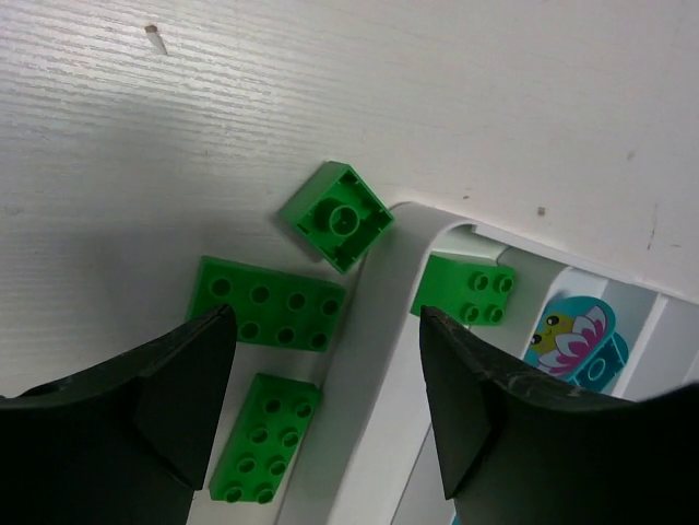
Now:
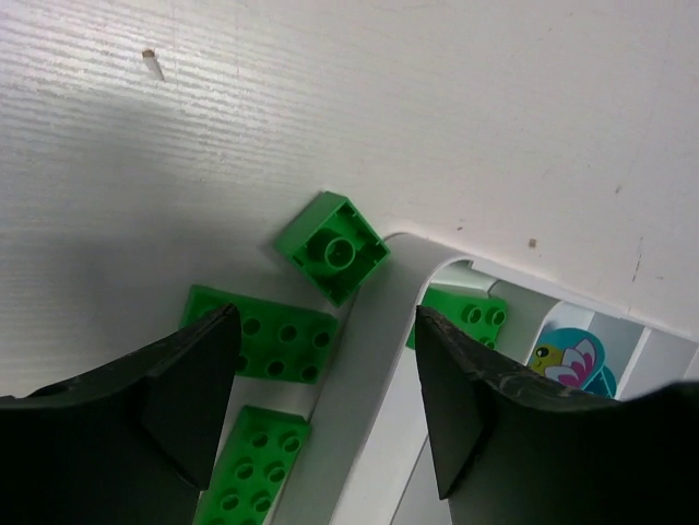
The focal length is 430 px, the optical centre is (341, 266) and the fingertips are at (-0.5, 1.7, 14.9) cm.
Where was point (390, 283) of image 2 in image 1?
[396, 251]
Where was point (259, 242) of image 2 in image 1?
[265, 212]
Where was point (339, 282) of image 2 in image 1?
[344, 250]
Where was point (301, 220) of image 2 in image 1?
[306, 190]
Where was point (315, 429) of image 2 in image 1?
[326, 395]
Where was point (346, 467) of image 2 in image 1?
[353, 439]
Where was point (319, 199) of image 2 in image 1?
[323, 169]
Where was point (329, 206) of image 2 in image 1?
[332, 175]
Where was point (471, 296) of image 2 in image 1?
[478, 264]
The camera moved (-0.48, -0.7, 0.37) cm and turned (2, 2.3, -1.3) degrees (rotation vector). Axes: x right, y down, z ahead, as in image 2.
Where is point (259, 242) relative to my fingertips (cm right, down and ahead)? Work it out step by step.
Match in image 1: (265, 212)
Lens distortion: small
Corrected for the turn = (265, 212) rotated by (-2, -2.3, 1.3) degrees = (248, 225)
Shift in y = 225 − 242 = -17 px
Pixels from centre = 225 − 266 = -41 px
Depth = (focal length × move down − pixels from centre × move ahead) ÷ shift = (430 × (-0.7) − (-41) × 0.37) ÷ (-17) = (-301 − (-15.17)) ÷ (-17) = -285.83 ÷ (-17) = 16.8 cm
Right of the camera = (x − centre x) × depth ÷ focal length = (259 − 341) × 16.8 ÷ 430 = -3.2 cm
Down from the camera = (y − centre y) × depth ÷ focal length = (242 − 266) × 16.8 ÷ 430 = -0.9 cm
Offset = (right, down, depth) − fingertips = (-3.2, -0.9, 16.8) − (-0.5, 1.7, 14.9) = (-2.7, -2.6, 1.9) cm
Would the fingertips close on that exact spot? no
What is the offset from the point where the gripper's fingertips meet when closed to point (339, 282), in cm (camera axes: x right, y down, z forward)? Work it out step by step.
Match in image 1: (344, 250)
Lens distortion: small
Corrected for the turn = (344, 250) rotated by (-2, -2.3, 1.3) degrees = (327, 265)
Shift in y = 265 − 282 = -17 px
Pixels from centre = 265 − 266 = -1 px
Depth = (focal length × move down − pixels from centre × move ahead) ÷ shift = (430 × (-0.7) − (-1) × 0.37) ÷ (-17) = (-301 − (-0.37)) ÷ (-17) = -300.63 ÷ (-17) = 17.7 cm
Right of the camera = (x − centre x) × depth ÷ focal length = (339 − 341) × 17.7 ÷ 430 = -0.1 cm
Down from the camera = (y − centre y) × depth ÷ focal length = (282 − 266) × 17.7 ÷ 430 = 0.7 cm
Offset = (right, down, depth) − fingertips = (-0.1, 0.7, 17.7) − (-0.5, 1.7, 14.9) = (0.4, -1.0, 2.8) cm
Would the fingertips close on that exact spot? no
